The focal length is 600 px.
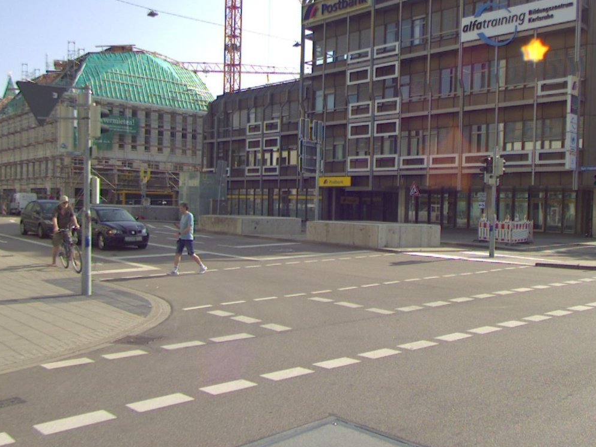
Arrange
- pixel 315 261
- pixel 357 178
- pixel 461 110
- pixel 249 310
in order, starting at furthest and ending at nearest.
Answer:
pixel 357 178
pixel 461 110
pixel 315 261
pixel 249 310

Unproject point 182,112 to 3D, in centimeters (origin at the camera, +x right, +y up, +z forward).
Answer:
(-1426, 1317, 7350)

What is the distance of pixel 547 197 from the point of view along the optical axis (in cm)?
4347

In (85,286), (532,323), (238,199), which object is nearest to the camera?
(532,323)

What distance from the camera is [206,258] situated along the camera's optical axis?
58.1ft

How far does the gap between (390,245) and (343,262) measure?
5.28 metres

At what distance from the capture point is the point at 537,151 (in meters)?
35.9

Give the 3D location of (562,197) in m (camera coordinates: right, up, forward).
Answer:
(19.00, 1.76, 42.88)

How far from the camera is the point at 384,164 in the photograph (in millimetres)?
45241

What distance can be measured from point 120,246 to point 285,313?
536 inches

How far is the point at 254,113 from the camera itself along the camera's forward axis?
198 feet

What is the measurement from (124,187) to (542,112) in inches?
1908

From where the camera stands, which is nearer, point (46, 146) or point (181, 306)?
point (181, 306)

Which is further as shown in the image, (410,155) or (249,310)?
(410,155)

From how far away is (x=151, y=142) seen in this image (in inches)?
2830

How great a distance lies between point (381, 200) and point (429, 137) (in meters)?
13.2

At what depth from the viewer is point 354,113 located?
46084 millimetres

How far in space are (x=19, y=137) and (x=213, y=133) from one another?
97.5ft

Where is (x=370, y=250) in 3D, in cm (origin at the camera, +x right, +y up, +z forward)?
(248, -87, 2037)

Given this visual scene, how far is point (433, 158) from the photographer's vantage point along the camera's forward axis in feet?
135

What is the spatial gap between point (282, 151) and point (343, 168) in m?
15.7

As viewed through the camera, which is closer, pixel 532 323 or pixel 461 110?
pixel 532 323

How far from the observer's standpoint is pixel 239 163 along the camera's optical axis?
62047 mm
